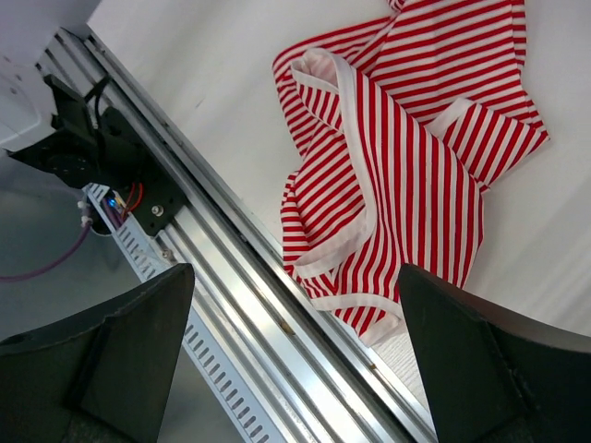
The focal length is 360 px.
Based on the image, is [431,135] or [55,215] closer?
[431,135]

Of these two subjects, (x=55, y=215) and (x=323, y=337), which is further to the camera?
(x=55, y=215)

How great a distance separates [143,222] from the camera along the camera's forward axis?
1.473 feet

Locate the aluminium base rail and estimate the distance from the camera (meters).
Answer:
(231, 277), 0.402 meters

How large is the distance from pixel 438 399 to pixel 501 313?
0.121 feet

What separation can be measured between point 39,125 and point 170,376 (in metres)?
0.301

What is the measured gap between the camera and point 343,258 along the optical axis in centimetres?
31.4

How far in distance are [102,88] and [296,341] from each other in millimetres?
411

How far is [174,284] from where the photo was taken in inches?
5.00

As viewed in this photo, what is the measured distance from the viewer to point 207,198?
0.444m

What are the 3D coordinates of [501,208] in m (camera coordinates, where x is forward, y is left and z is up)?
(0.304, -0.171, 0.015)

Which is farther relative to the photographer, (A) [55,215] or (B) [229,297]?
(A) [55,215]

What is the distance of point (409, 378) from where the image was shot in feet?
1.047

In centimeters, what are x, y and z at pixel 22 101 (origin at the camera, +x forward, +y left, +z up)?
(29.6, 22.9, 10.3)

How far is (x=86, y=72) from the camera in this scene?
54.7cm

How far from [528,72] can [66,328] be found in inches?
14.61

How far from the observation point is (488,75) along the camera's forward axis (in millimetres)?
301

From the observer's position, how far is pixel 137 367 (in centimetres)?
9.8
